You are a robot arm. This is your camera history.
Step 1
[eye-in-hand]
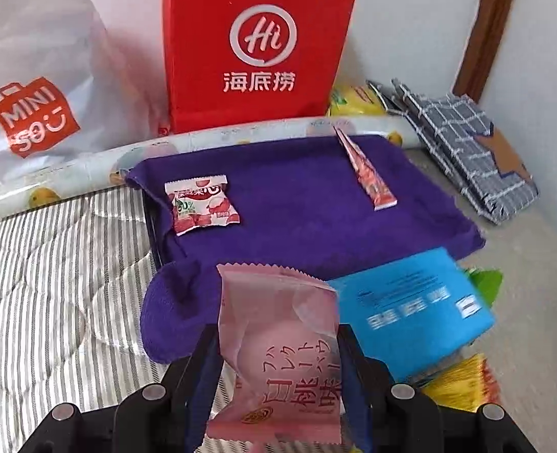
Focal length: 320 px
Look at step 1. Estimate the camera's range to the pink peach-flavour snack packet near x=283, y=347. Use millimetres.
about 100 millimeters

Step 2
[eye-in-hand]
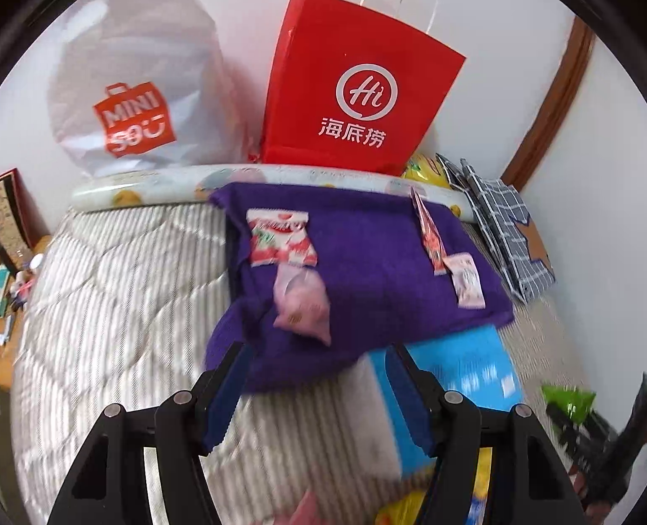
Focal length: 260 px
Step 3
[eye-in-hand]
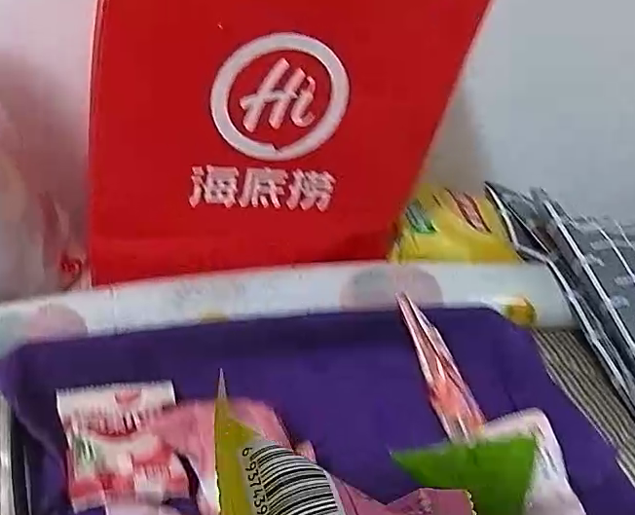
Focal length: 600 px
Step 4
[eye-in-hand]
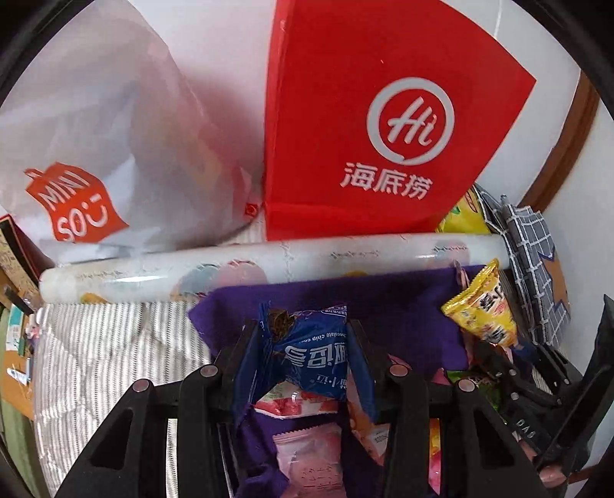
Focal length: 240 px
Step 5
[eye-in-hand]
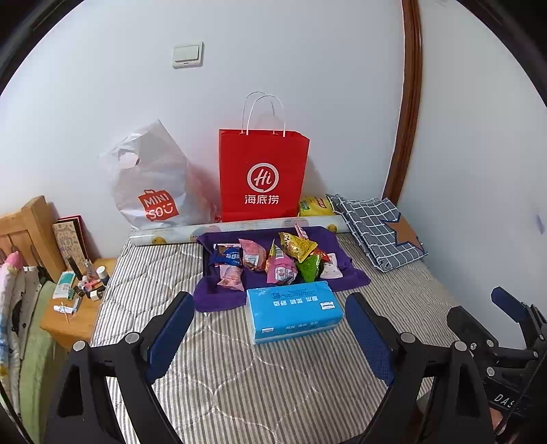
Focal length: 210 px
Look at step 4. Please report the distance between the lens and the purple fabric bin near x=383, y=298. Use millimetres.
about 215 millimeters

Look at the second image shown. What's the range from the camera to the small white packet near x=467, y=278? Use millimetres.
about 288 millimeters

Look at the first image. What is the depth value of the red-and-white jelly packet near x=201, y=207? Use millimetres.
about 297 millimeters

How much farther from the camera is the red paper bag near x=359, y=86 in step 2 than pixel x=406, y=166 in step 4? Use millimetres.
82 millimeters

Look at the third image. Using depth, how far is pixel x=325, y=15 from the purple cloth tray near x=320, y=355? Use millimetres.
about 215 millimeters

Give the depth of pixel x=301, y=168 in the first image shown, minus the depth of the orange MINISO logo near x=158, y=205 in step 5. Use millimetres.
-91 millimeters

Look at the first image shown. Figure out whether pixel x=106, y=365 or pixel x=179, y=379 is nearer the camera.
pixel x=179, y=379

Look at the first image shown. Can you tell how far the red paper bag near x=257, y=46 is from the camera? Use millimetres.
about 342 millimeters

